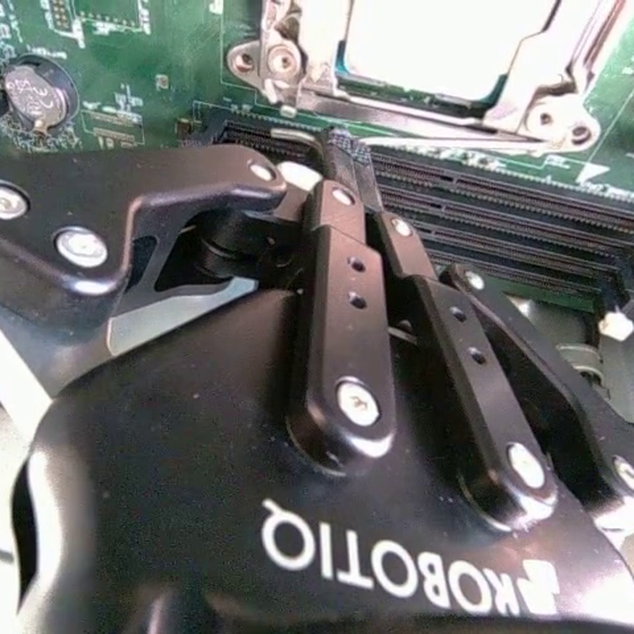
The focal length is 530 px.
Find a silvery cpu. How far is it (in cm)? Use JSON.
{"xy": [445, 36], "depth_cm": 12.2}
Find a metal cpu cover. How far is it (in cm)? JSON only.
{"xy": [295, 60], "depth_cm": 13.7}
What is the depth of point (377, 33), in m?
0.126
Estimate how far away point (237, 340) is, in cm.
7.1
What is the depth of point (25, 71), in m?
0.159
